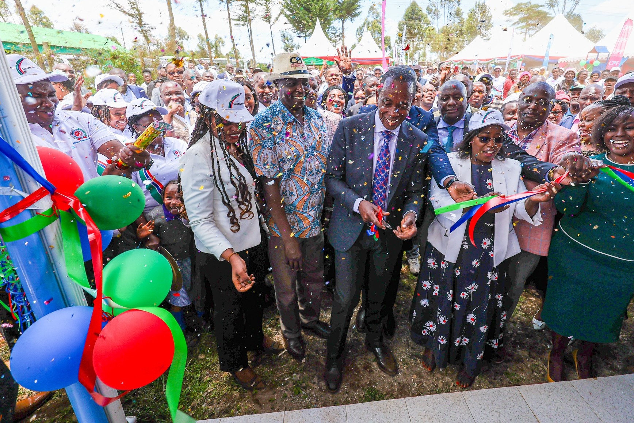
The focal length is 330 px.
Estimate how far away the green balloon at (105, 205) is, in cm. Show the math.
Edge pixels: (96, 177), (130, 223)
Real size: about 21.1 cm
Size in pixels = sqrt((130 - 96)^2 + (223 - 177)^2) = 57 px
Depth = focal length * real size / size in pixels = 330 * 21.1 / 57 = 122.2 cm
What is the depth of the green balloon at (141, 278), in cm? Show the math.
Edge pixels: (102, 277), (172, 277)
Real size: about 26.2 cm
Size in pixels = 172 - 102 = 70 px
Depth = focal length * real size / size in pixels = 330 * 26.2 / 70 = 123.5 cm
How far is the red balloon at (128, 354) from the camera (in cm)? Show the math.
Edge pixels: (93, 349), (174, 349)
Real size: about 26.1 cm
Size in pixels = 174 - 93 = 81 px
Depth = focal length * real size / size in pixels = 330 * 26.1 / 81 = 106.3 cm
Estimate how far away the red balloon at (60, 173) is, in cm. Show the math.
Edge pixels: (36, 146), (76, 189)
Real size: about 21.0 cm
Size in pixels = sqrt((76 - 36)^2 + (189 - 146)^2) = 59 px
Depth = focal length * real size / size in pixels = 330 * 21.0 / 59 = 117.5 cm
